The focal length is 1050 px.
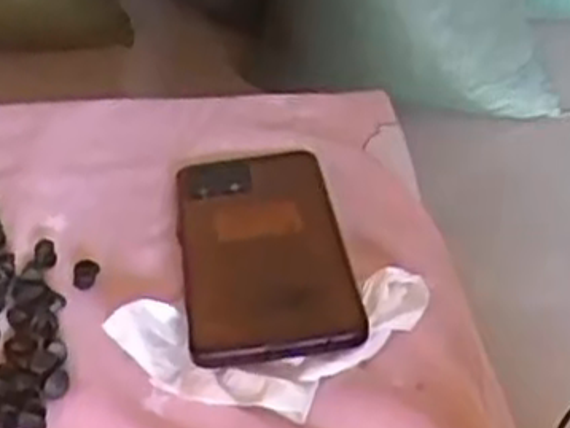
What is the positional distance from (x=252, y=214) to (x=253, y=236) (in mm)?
20

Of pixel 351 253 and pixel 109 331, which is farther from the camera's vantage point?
pixel 351 253

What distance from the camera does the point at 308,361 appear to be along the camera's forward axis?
436 millimetres

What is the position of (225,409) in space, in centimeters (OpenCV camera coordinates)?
(-2.4, 7.8, 41.6)

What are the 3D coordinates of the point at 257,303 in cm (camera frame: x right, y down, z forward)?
(-1.2, 3.9, 45.4)

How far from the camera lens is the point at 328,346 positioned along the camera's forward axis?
43.5cm

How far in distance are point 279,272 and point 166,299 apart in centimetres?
5.3

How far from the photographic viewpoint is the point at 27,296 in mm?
484

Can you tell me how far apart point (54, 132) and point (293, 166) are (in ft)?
0.481

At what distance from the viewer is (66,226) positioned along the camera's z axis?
1.750 feet

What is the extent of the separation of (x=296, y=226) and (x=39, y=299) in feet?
0.410

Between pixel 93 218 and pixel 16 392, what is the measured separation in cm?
13.0

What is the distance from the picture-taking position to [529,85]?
1610 millimetres

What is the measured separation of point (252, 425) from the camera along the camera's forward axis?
1.341 feet

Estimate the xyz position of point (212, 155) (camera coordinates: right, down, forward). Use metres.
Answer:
(-0.040, -0.032, 0.584)

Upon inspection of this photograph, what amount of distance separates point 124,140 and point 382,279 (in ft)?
0.683

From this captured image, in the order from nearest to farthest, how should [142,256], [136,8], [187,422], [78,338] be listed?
[187,422] → [78,338] → [142,256] → [136,8]

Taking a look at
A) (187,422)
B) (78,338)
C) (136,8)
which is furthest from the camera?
(136,8)

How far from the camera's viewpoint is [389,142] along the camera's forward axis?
0.592 metres

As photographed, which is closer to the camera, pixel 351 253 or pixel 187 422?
pixel 187 422

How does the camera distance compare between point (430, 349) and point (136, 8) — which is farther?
point (136, 8)

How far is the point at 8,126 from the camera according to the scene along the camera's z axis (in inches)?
24.31

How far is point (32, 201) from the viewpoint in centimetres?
55.5
